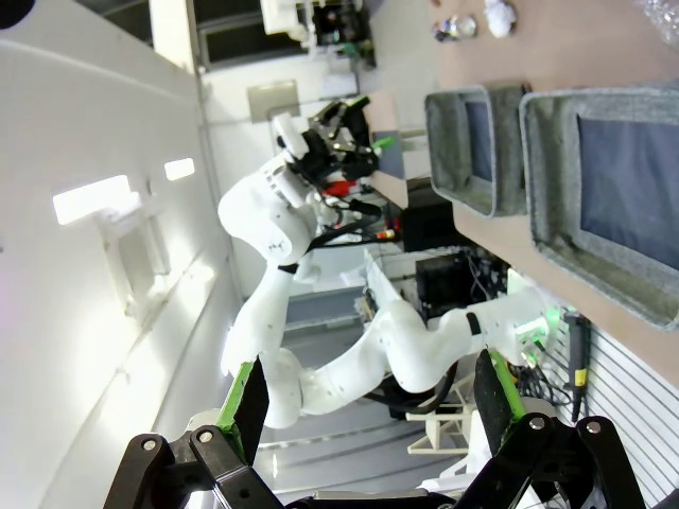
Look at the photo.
[request] How big is the depth gap between the surface at <180, 38> and the surface at <129, 389>?
[reply] about 311 cm
[request] Tell me how far it is between the surface at <226, 73> and the surface at <129, 389>.
[reply] about 552 cm
[request] Work out how far the surface at <167, 128> is from the surface at <389, 203>.
[reply] about 320 cm
[request] From the viewpoint of this shot, is the surface at <389, 203> under 440 cm away?
[reply] yes
[request] From the surface at <180, 38>, how far is the surface at <169, 20>?
[reply] about 42 cm
[request] What distance is the surface at <148, 396> from the camera at?
[reply] about 258 cm
[request] camera to the surface at <169, 20> distance pls
[reply] about 525 cm
[request] Camera-to-surface at <226, 73> range?
[reply] about 596 cm
